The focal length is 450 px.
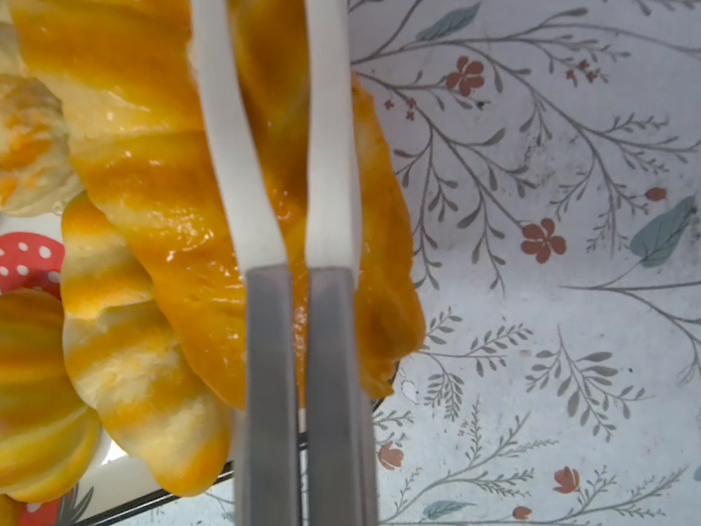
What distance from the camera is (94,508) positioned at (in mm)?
201

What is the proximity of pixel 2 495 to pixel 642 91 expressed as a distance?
0.332 metres

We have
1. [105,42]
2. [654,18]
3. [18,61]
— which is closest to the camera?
[105,42]

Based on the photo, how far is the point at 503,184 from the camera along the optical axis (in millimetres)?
207

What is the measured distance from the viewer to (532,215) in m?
0.207

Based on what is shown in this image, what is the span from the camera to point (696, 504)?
0.207 m

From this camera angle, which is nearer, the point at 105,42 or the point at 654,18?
the point at 105,42

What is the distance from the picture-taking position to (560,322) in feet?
0.680

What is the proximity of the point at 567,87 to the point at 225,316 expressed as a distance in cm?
17.5

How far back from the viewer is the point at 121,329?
16.9 centimetres

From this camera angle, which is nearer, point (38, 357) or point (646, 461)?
point (38, 357)

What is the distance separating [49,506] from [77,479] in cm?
2.8

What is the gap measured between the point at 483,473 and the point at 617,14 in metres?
0.196

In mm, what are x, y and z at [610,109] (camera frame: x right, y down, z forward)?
(109, -60, 206)

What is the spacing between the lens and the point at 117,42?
0.115 meters

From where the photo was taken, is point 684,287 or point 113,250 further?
point 684,287

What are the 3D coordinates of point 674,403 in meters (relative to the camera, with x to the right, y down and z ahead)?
(0.143, 0.060, 0.207)

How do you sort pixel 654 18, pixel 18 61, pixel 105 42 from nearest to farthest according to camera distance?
pixel 105 42
pixel 18 61
pixel 654 18

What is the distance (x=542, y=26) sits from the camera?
206mm

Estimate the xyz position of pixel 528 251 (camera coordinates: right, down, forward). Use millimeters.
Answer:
(78, -4, 207)

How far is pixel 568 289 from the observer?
0.207m

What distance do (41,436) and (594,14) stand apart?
11.36 inches

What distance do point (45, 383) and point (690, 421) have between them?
28.5 centimetres
